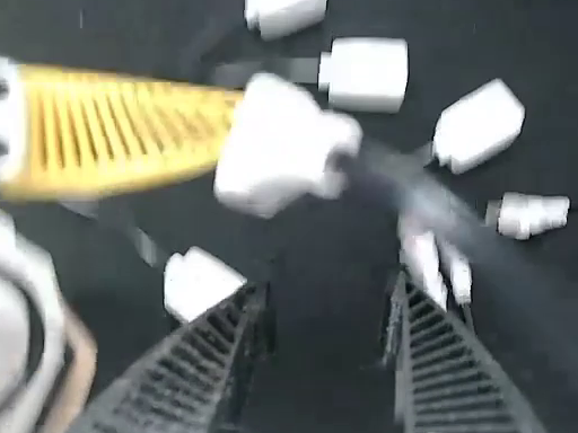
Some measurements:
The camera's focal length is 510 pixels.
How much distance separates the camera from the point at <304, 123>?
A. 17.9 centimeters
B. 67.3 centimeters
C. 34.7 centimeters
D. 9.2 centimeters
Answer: D
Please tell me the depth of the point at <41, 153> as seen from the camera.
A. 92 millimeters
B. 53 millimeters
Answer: A
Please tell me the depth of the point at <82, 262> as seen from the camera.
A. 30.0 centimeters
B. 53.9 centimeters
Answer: A
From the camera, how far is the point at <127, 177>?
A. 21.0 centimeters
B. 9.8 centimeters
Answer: B
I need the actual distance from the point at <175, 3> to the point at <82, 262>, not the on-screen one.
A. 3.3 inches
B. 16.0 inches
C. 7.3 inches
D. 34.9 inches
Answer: C
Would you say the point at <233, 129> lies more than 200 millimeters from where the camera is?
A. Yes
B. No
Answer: B
